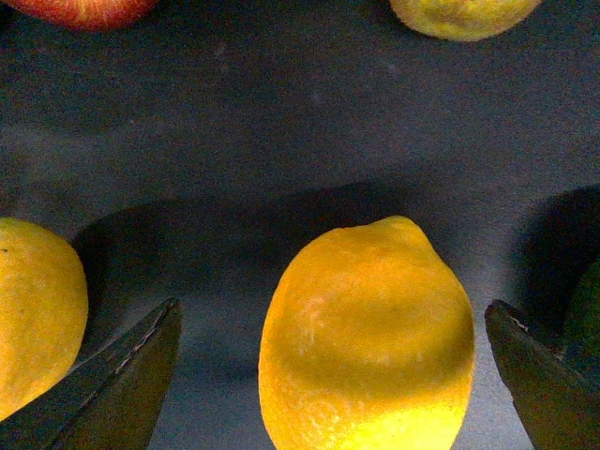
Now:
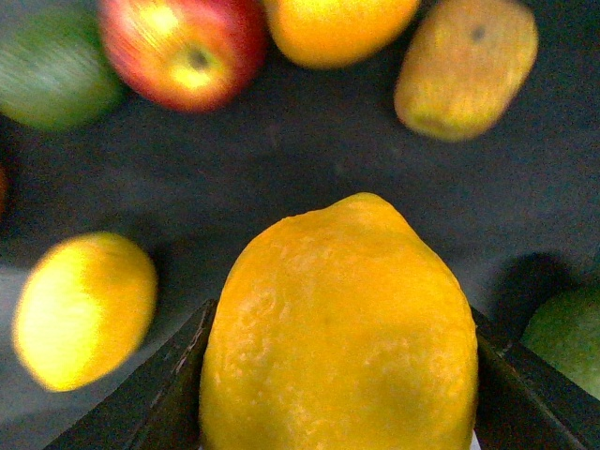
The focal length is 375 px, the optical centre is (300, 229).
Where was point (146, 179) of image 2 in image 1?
[54, 135]
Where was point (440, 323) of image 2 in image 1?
moved
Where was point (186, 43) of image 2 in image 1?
out of view
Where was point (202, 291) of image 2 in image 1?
[153, 279]
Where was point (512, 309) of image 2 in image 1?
[554, 262]
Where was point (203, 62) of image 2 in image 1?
out of view
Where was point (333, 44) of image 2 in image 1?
out of view
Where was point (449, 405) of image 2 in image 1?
moved
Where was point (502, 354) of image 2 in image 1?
on the gripper
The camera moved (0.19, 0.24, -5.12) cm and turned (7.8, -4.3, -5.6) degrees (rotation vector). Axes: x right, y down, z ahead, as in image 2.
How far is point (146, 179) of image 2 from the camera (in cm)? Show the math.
Same point in image 1: (54, 135)
Lens distortion: small
Without the rotation = (54, 135) rotated by (-7.8, 4.3, 5.6) degrees = (105, 170)
Parallax in x = 105 - 146 = -41 px
Pixels from centre = 105 - 300 = -195 px
Depth = (focal length · move right - pixels from centre · move ahead) / parallax = (375 · 0.19 - (-195) · (-5.12)) / (-41) = (71.25 - 998.4) / (-41) = -927.15 / (-41) = 22.6 cm
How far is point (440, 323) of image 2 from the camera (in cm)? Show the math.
Same point in image 1: it moved, so can't triangulate
Depth by eye ≈ 7.2 cm
